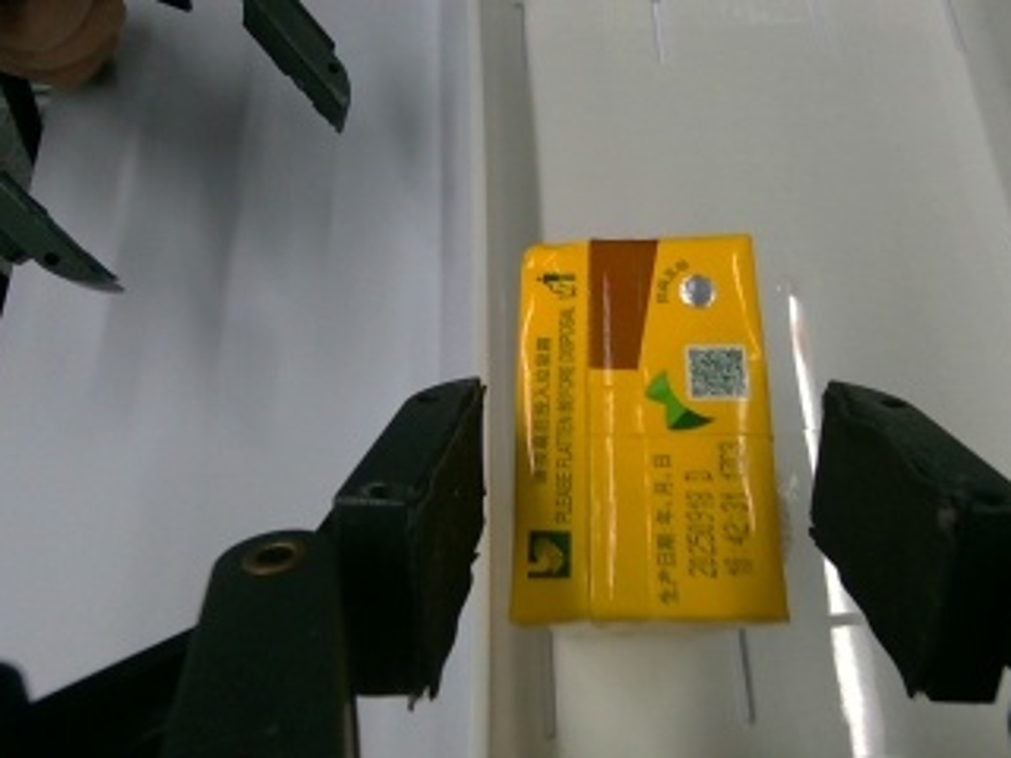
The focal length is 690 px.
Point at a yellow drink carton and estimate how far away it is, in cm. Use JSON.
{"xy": [646, 424], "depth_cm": 10.8}
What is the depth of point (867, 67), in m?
0.263
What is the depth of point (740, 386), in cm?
11.0
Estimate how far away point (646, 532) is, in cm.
10.2
